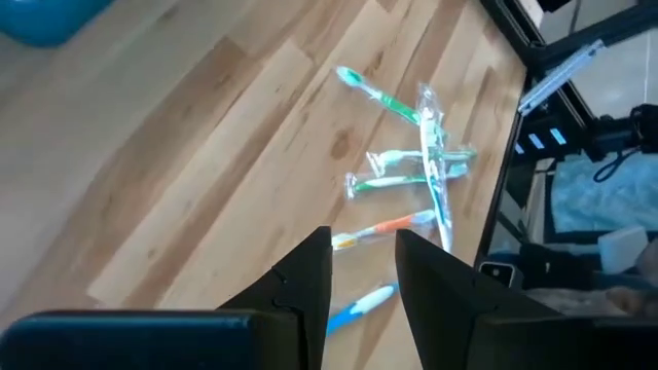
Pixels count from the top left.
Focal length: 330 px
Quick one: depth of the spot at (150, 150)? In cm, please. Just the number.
25.3
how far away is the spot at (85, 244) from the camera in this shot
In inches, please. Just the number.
8.8
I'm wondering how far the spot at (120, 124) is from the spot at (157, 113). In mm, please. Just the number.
28
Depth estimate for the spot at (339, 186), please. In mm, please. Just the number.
344
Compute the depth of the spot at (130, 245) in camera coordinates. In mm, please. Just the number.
237
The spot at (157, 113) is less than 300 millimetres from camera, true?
Yes
